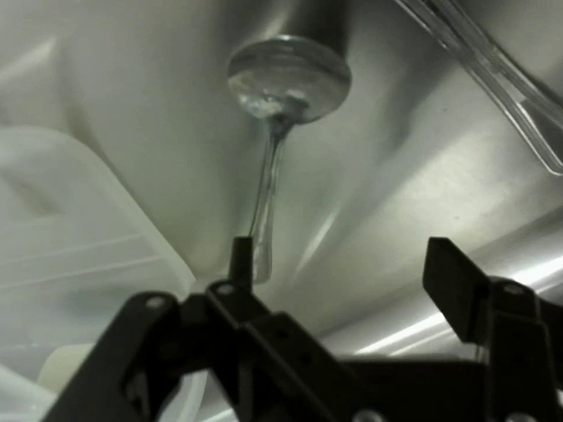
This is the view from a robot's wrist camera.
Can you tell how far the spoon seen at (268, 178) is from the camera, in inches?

7.2

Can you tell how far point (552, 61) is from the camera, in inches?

5.8

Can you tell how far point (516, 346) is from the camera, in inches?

3.7

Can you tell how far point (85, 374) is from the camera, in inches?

3.4

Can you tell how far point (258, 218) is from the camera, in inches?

7.8

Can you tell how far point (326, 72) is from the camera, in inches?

5.6

